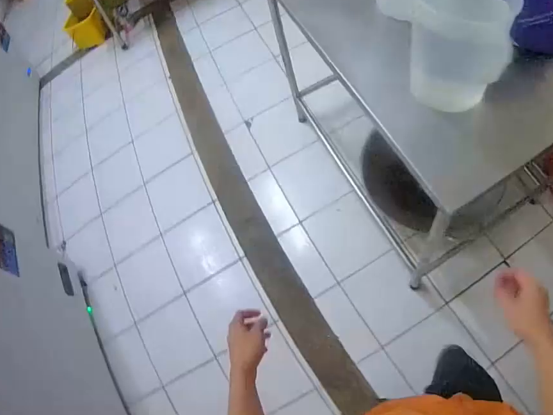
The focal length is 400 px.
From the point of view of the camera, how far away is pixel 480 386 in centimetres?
67.5

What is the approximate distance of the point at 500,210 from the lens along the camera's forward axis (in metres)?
1.340

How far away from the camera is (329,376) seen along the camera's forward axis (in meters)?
1.388

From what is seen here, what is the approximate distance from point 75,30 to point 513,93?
2638 millimetres

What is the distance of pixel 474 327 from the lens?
4.287 ft

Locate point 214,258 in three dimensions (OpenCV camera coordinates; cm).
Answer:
(-26.9, 21.2, 166.5)

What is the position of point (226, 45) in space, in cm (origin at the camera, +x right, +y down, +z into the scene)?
(-31.5, -86.2, 204.7)

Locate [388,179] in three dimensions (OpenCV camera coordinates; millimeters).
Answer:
(435, -109, 1486)

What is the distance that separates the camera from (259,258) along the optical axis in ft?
5.284

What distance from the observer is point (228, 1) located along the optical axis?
2.206 meters

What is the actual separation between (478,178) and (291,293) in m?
0.917

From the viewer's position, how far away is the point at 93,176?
1989 millimetres

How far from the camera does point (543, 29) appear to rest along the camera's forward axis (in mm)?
667

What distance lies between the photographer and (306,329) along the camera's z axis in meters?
1.452
